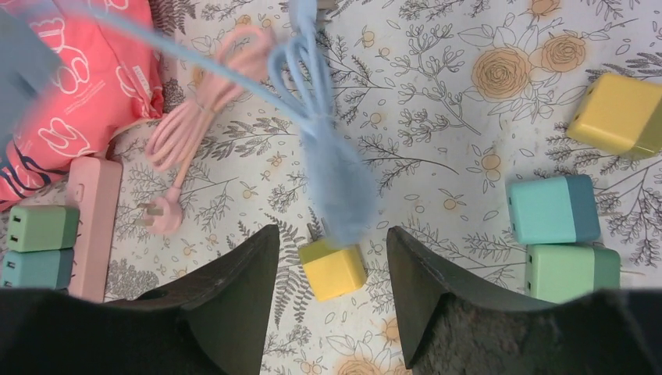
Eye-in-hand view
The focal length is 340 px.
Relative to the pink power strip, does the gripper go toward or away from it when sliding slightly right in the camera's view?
Away from.
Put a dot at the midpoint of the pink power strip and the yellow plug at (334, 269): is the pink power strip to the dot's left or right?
Left.
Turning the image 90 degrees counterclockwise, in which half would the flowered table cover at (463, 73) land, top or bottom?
Top.
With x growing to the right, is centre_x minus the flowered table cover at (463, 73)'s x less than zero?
Yes.
